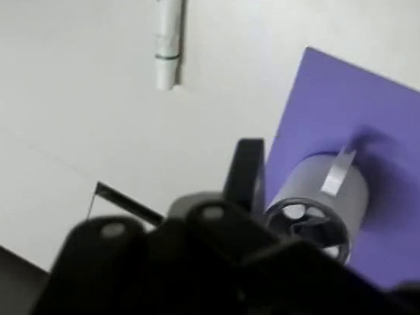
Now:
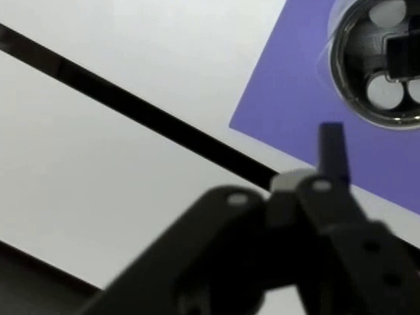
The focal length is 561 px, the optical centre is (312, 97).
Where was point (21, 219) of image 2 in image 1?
hidden
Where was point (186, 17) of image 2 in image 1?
[204, 180]
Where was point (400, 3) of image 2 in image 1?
[301, 206]
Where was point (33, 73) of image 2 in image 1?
[121, 211]
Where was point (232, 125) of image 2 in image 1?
hidden
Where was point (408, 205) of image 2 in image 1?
hidden
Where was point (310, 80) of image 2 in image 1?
hidden
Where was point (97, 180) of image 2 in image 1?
hidden
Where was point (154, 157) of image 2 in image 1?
hidden
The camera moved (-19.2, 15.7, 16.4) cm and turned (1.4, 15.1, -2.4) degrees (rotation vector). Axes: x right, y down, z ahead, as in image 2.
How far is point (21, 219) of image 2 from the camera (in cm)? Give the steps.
In image 1: hidden, so can't triangulate
Estimated depth: about 45.9 cm
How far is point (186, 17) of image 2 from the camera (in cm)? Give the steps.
In image 1: (204, 180)
Lens distortion: small
With the camera's turn undone = (204, 180) rotated by (-1.4, -15.1, 2.4) degrees = (33, 194)
Disparity in y = 194 - 17 = 177 px
Pixels from centre = 194 - 97 = 97 px
Depth = (focal length * move down - pixels from centre * move ahead) / disparity = (561 * 15.7 - 97 * 16.4) / 177 = (8807.7 - 1590.8) / 177 = 7216.9 / 177 = 40.8 cm
